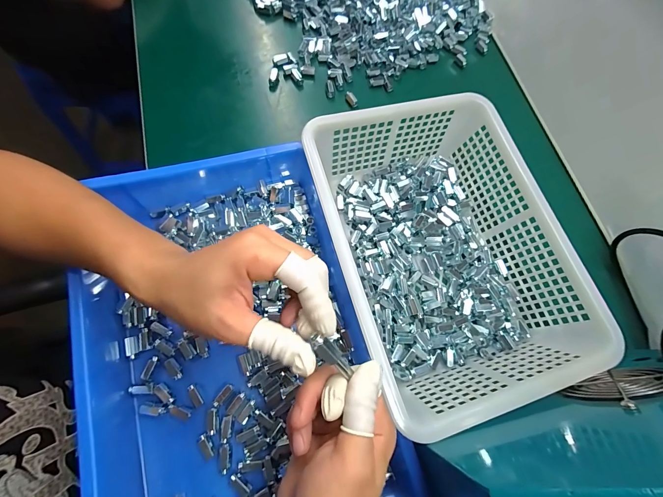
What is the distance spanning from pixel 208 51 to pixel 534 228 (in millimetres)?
498

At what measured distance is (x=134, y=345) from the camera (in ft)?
0.959

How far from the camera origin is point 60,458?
0.882 feet

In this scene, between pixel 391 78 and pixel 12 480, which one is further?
pixel 391 78

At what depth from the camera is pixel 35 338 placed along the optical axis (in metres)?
0.413

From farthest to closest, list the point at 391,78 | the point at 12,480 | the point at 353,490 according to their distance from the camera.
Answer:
the point at 391,78, the point at 12,480, the point at 353,490

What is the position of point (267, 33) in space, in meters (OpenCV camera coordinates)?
(-0.100, -0.338, 0.466)

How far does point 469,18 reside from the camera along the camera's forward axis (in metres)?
0.508

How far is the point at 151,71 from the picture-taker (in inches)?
16.85

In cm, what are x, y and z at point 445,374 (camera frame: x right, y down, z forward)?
(11.9, 13.2, 31.0)

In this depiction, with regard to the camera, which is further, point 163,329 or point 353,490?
point 163,329

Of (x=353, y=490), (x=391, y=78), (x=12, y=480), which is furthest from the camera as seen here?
(x=391, y=78)

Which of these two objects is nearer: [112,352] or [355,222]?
[112,352]

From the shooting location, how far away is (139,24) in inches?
18.20

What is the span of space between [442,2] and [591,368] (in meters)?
0.576

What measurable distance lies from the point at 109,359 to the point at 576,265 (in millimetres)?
463

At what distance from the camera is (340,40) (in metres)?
0.464

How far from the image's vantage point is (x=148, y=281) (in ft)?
0.637

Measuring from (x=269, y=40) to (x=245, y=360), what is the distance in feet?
1.524

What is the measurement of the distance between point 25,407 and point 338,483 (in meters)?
0.266

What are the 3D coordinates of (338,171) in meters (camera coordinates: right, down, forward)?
(0.009, -0.099, 0.381)

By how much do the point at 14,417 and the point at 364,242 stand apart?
1.114 ft

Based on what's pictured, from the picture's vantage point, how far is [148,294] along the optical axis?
194 millimetres
